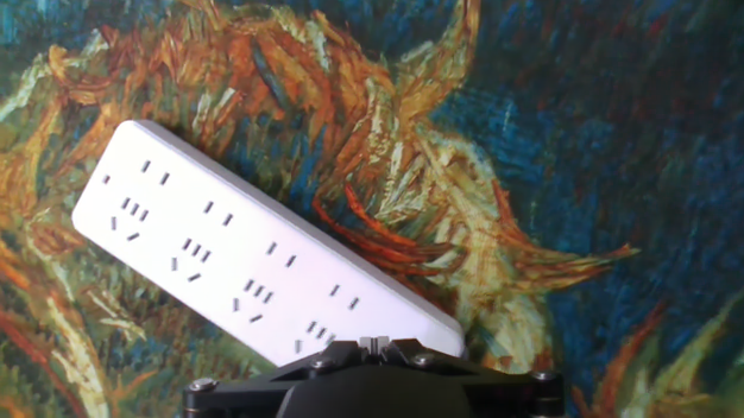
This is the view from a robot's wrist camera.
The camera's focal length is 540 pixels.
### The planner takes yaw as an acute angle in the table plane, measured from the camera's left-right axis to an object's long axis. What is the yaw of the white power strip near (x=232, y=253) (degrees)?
32

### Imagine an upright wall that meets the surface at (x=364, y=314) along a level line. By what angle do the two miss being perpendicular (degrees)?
2

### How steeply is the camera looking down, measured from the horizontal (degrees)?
78

